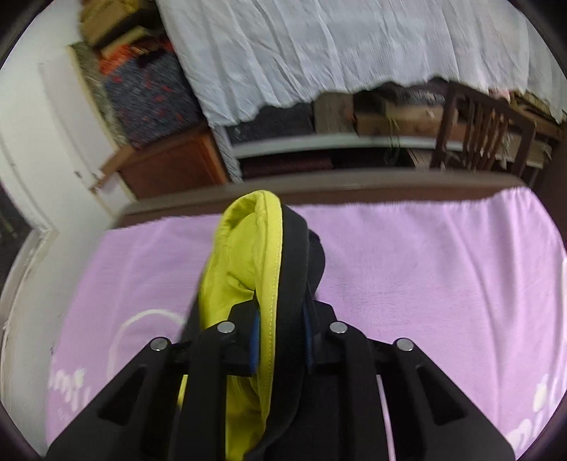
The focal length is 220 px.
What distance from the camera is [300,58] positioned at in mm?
516

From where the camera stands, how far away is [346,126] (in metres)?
0.79

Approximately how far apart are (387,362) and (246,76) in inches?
30.19

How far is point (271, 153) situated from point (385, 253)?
2.878ft

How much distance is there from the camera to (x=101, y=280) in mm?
248

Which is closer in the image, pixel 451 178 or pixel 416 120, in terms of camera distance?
pixel 451 178

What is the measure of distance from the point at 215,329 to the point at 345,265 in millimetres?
143

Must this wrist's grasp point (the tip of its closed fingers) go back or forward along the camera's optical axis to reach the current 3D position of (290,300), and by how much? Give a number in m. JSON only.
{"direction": "back", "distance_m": 0.033}

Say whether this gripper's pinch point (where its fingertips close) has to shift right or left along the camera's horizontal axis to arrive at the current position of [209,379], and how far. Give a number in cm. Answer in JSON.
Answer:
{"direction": "left", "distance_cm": 2.2}

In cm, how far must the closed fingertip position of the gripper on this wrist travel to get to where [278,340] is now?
4.3

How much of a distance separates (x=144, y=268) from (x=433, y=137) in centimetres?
98.5

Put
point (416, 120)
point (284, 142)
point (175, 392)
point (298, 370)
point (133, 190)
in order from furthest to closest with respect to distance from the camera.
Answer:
point (133, 190)
point (284, 142)
point (416, 120)
point (298, 370)
point (175, 392)

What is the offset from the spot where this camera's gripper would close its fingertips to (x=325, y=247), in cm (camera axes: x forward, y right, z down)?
(8.0, 4.2, -2.2)

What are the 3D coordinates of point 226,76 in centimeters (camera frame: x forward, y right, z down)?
(57.1, -17.8, -51.5)

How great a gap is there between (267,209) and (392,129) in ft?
2.70

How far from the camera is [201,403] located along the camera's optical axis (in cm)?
4.3

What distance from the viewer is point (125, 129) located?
35.54 inches

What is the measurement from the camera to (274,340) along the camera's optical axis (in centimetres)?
8.7

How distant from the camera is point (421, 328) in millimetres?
135

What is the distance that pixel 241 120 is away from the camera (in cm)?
70.1

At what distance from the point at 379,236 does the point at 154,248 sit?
0.28 meters

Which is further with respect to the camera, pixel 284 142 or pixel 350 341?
pixel 284 142

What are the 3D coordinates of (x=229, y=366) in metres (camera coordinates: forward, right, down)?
(0.064, -0.018, 0.046)

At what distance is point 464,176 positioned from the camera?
0.23 meters

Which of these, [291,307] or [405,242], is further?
[405,242]

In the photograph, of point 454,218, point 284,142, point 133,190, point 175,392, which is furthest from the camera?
point 133,190

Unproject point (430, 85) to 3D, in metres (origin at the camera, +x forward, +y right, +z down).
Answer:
(0.512, 0.541, -0.531)
